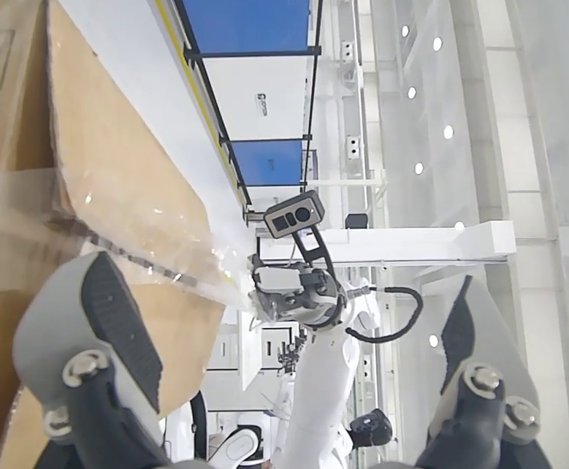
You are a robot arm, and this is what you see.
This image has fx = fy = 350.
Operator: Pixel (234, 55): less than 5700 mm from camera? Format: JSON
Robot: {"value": true}
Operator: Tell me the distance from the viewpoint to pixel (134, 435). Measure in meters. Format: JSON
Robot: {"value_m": 0.069}
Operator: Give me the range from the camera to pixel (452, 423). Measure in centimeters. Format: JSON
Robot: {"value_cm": 6.7}
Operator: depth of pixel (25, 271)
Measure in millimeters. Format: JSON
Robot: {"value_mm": 150}
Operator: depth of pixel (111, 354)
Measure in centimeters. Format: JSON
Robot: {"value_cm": 8.0}
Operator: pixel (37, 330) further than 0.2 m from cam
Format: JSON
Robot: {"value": false}
